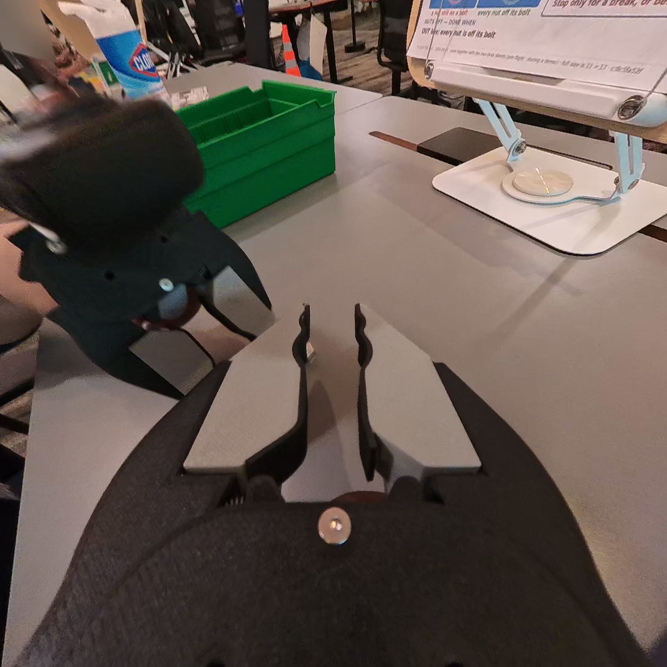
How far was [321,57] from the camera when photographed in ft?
11.240

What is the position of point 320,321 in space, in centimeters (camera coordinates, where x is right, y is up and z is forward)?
(-1.3, 1.2, 27.2)

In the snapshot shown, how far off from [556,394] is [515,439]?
17.2cm

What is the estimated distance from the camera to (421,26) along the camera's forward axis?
0.971 ft

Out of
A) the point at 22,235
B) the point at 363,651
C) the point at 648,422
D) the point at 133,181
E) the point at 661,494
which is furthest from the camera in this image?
the point at 648,422

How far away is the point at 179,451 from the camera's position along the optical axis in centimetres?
6.6

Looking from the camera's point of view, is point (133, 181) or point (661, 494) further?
point (661, 494)

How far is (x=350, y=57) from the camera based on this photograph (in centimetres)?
464.5

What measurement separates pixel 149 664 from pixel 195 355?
141 mm

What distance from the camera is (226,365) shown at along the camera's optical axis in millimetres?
93

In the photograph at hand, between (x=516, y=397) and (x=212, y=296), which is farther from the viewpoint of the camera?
(x=516, y=397)

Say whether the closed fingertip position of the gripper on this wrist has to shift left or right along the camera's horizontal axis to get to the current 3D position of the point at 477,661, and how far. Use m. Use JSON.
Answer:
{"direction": "right", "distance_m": 0.019}

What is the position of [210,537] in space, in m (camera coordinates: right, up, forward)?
(-0.021, -0.035, 0.048)

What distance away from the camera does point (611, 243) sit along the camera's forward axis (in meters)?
0.272

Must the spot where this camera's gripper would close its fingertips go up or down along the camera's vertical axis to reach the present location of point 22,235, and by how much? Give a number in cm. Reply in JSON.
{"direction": "up", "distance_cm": 2.6}

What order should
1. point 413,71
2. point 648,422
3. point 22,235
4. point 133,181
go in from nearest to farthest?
point 133,181, point 22,235, point 648,422, point 413,71

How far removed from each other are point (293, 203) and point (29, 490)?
0.414 m

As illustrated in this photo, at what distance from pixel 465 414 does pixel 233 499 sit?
0.061m

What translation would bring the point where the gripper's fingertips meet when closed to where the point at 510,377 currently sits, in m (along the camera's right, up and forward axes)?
(0.133, -0.048, 0.058)

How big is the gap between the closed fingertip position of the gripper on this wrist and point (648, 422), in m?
0.215

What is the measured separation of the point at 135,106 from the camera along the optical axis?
2.63 inches

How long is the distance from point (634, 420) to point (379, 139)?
21.47 inches

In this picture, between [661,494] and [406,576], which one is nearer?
[406,576]

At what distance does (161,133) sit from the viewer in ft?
0.231

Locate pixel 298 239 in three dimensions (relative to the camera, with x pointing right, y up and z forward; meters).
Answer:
(-0.045, 0.121, 0.360)

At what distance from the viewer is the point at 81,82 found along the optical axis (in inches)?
60.15

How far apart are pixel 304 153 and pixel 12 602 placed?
0.508 m
